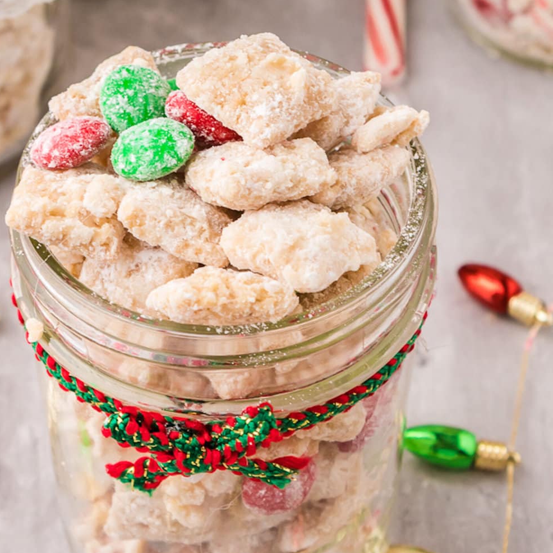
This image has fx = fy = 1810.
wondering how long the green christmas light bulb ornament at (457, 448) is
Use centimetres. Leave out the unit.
2.6
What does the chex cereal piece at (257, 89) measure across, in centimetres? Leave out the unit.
1.9
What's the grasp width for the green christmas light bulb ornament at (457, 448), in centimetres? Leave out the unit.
0.9
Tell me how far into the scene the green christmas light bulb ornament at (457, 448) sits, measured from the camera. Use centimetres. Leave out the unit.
40.4
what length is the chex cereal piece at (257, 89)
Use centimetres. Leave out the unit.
2.8
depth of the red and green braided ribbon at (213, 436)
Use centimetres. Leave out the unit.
32.1
